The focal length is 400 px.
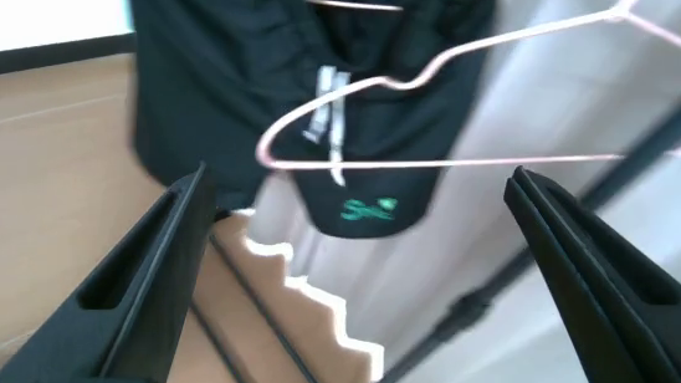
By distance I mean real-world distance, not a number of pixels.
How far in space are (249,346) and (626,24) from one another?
105.3 centimetres

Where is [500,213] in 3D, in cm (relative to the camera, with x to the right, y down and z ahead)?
(27.2, 3.7, 68.2)

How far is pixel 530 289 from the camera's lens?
28.19 inches

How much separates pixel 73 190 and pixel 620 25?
1424 millimetres

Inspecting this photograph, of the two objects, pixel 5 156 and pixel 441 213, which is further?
pixel 5 156

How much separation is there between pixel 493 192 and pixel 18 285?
121.5 cm

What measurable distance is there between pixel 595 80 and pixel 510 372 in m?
0.653

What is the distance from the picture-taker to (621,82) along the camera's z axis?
0.454 m

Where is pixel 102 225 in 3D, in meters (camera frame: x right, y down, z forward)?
(-0.730, 0.105, 1.204)

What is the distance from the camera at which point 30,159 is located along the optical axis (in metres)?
1.284

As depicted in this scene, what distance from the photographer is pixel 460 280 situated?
0.830 meters

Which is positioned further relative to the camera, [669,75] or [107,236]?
[107,236]

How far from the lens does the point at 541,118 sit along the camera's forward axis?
0.548m

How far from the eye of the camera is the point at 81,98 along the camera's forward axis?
148.8 cm

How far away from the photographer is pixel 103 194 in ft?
4.160

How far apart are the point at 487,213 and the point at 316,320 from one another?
26.64 inches

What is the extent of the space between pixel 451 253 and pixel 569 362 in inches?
11.23

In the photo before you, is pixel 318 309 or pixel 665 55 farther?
pixel 318 309

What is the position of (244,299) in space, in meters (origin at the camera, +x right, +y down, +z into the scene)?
(-0.283, 0.316, 1.163)

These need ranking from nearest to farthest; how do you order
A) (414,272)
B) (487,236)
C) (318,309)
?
1. (487,236)
2. (414,272)
3. (318,309)

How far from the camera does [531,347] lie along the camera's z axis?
782mm

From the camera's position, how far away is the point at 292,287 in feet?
4.019

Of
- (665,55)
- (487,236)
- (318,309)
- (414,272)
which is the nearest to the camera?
(665,55)
